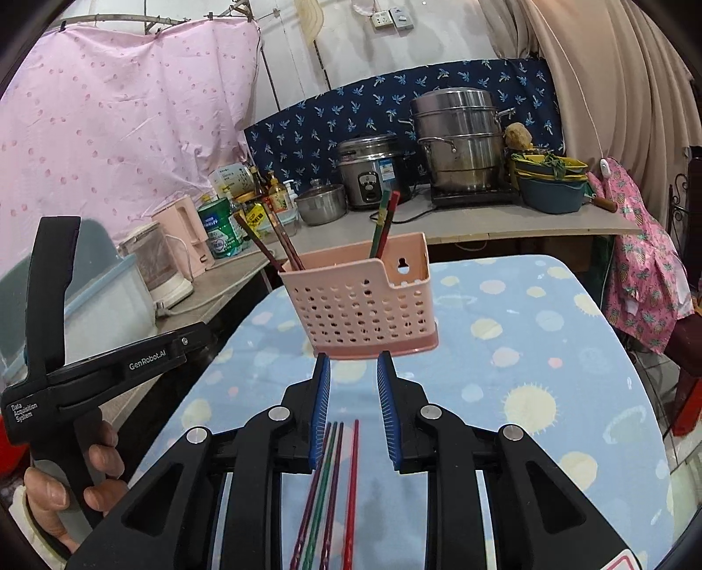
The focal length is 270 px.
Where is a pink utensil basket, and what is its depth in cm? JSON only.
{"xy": [362, 301], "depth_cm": 32.7}
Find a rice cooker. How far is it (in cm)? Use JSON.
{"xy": [373, 173], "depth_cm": 84.0}
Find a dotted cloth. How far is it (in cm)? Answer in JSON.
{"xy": [527, 373], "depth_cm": 26.5}
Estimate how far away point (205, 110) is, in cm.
83.5
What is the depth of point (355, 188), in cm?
89.1
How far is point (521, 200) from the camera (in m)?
0.709
